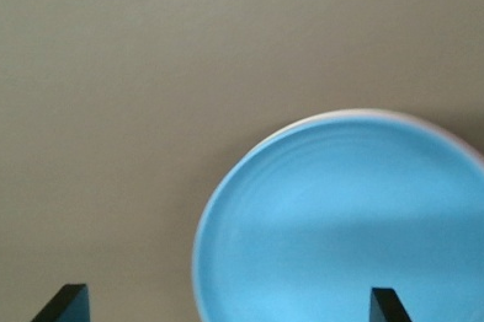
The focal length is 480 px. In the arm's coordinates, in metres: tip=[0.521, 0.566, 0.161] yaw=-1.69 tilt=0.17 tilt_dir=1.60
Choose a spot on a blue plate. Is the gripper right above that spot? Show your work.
Blue plate: at (354, 200)
Spot straight below the gripper: (285, 182)
Offset right in the picture ≈ 0.045 m
Offset up in the picture ≈ -0.011 m
Picture right, in the arm's axes = (cos(yaw), sin(yaw)) = (cos(-1.69), sin(-1.69)) = (-0.119, -0.993)
Picture up, in the arm's axes = (-sin(yaw), cos(yaw)) = (0.993, -0.119)
Move = offset right × picture right + offset up × picture up = 0.045 × (-0.119, -0.993) + (-0.011) × (0.993, -0.119) = (-0.016, -0.043) m
Goal = tip + move = (0.521, 0.566) + (-0.016, -0.043) = (0.505, 0.523) m
Length of the move = √((-0.016)² + (-0.043)²) = 0.046 m
Lined up (within 0.02 m)? 0.046 ≥ 0.02, so no
